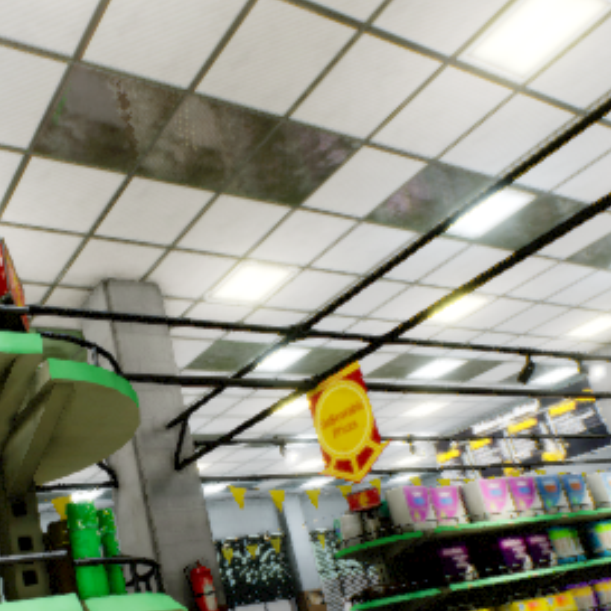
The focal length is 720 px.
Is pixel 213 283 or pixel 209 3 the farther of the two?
pixel 213 283

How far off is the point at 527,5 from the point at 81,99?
316 centimetres

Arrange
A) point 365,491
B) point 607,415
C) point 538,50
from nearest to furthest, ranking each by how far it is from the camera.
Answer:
point 538,50, point 365,491, point 607,415

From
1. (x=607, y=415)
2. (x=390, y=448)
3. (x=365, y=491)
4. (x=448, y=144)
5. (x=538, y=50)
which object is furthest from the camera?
(x=390, y=448)

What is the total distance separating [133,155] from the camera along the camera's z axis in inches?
232

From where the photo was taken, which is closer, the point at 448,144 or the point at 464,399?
the point at 448,144

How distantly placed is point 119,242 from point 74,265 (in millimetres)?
529

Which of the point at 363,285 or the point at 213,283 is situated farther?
the point at 213,283

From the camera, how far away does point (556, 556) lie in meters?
8.68

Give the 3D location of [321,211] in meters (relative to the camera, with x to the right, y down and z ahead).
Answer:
(0.08, -0.85, 7.49)

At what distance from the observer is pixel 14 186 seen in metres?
5.74

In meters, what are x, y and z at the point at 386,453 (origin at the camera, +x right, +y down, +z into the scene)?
(1.92, 3.76, 18.34)

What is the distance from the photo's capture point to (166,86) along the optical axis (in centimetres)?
540

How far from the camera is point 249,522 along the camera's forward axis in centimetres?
1928

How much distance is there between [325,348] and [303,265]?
2.67 metres

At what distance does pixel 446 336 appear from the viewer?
1170 centimetres

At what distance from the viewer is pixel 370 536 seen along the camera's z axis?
7.63m

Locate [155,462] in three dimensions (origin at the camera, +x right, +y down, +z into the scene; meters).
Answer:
(-1.43, 1.49, 6.61)

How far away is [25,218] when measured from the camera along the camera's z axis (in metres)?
6.12

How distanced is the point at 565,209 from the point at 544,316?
339 cm

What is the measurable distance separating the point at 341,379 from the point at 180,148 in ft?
7.55

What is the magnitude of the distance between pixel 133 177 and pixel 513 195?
4.12 meters

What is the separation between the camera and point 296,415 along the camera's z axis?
1345 centimetres
